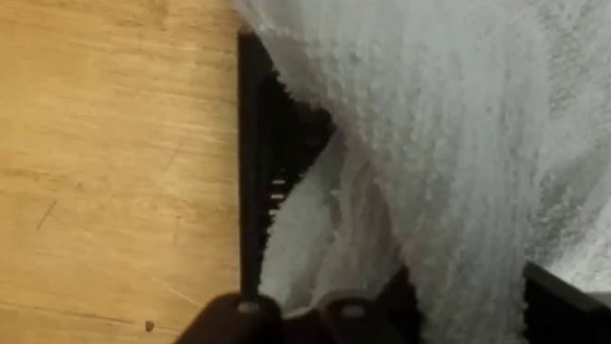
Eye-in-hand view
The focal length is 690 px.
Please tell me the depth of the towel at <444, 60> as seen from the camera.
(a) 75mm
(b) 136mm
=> b
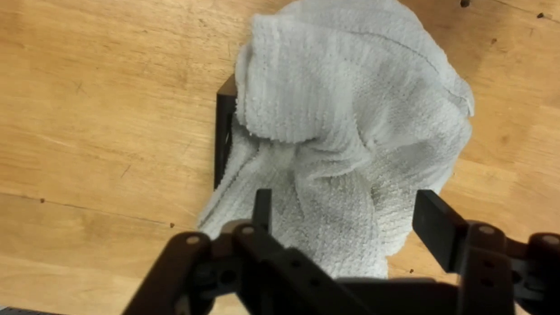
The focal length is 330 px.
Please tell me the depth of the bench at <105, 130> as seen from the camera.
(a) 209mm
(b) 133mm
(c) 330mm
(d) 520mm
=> c
